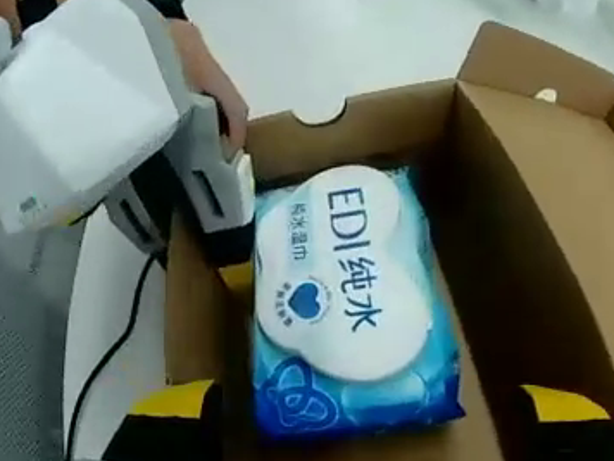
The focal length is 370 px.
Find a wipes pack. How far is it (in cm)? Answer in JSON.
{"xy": [354, 341], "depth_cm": 13.8}
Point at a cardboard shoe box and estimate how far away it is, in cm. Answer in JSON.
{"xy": [602, 280], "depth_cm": 11.6}
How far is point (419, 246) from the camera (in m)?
0.170
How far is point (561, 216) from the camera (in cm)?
13.2
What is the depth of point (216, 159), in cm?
14.2
